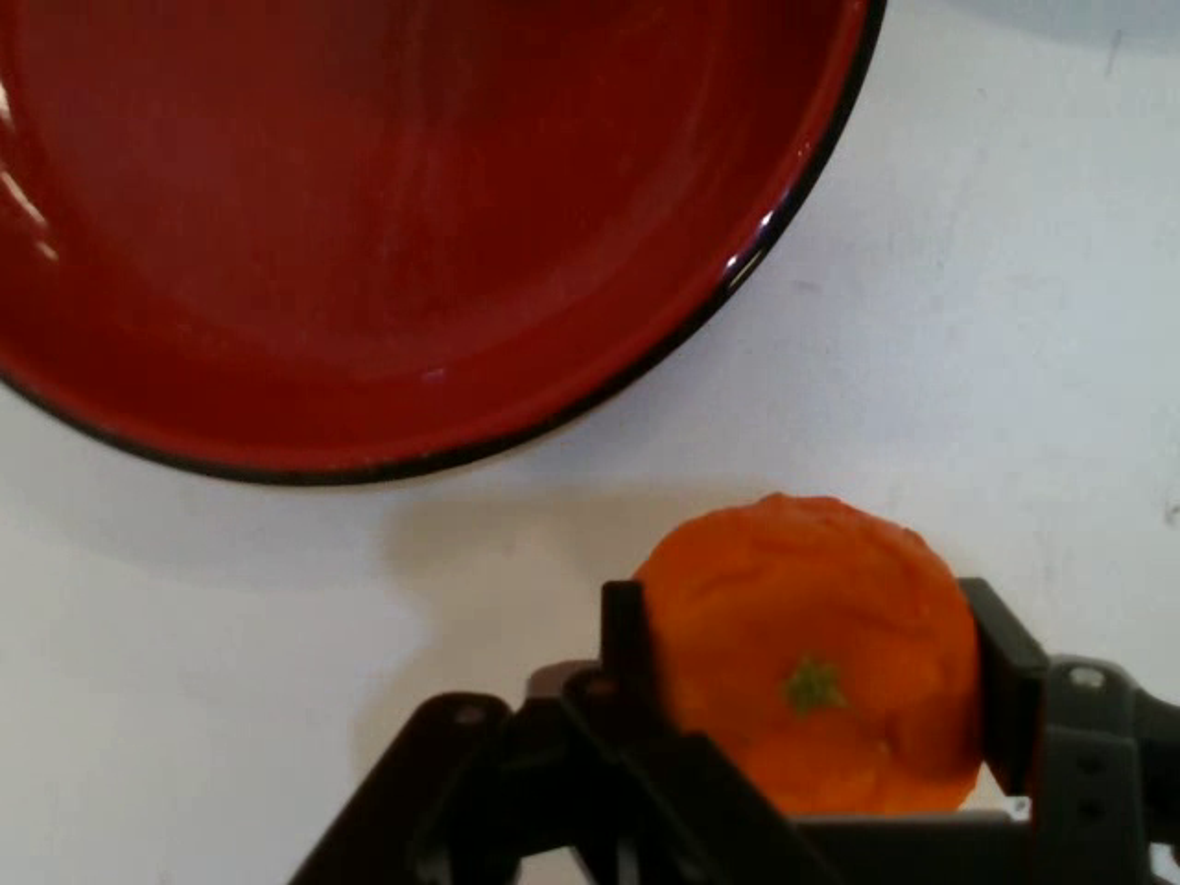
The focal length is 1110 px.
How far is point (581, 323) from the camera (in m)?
0.263
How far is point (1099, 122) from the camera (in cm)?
25.8
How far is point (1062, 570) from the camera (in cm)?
25.7
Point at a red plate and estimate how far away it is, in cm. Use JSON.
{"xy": [371, 222], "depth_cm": 27.8}
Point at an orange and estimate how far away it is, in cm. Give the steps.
Position in the image: (812, 673)
Endpoints: (656, 667), (976, 644)
Span in pixels = sqrt((976 - 656)**2 + (667 - 644)**2) = 321 px
Actual span ~ 4.3 cm
Depth = focal length * actual span / span in pixels = 1110 * 4.3 / 321 = 14.9 cm
